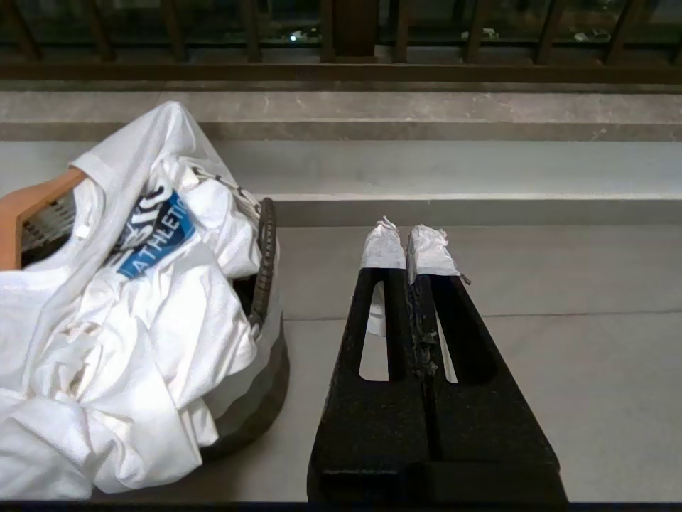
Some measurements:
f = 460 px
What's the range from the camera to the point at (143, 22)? The point at (143, 22) sits about 790mm away.
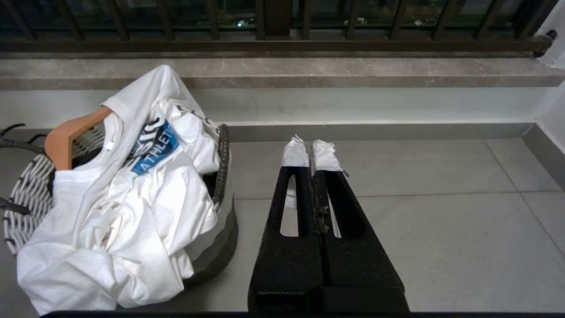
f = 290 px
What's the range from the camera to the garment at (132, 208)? The garment at (132, 208) sits about 439mm away.
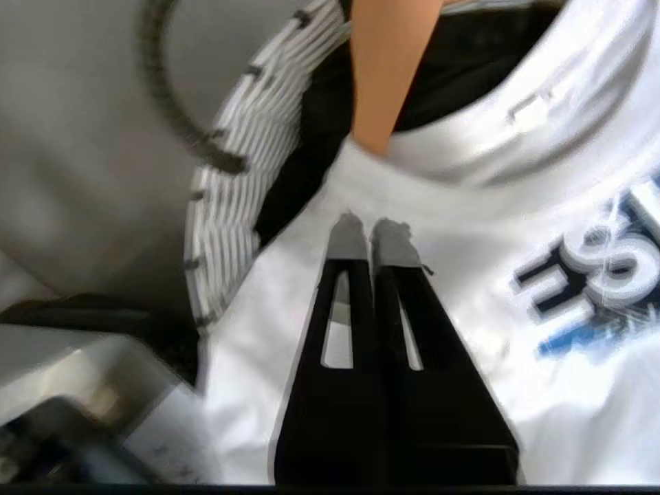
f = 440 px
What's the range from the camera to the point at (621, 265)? The point at (621, 265) sits about 208mm away.
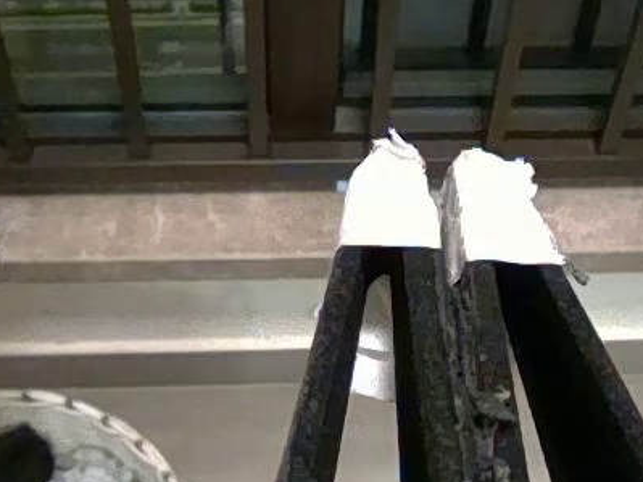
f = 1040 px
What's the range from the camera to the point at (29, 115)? The point at (29, 115) sits about 1129mm away.
